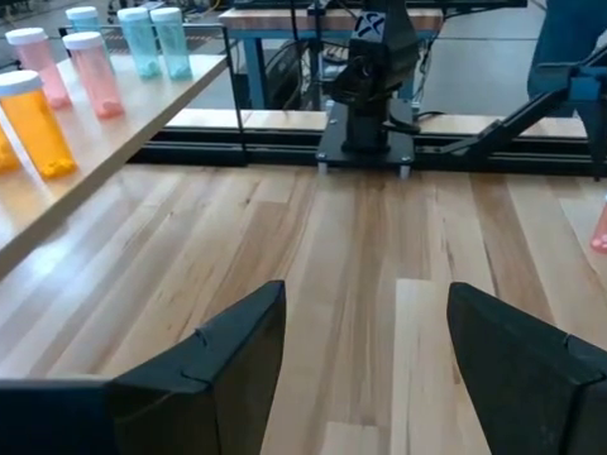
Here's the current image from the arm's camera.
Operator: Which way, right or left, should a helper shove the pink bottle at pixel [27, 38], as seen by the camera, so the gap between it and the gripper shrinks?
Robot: right
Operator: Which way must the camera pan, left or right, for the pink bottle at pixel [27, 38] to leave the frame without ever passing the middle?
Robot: right
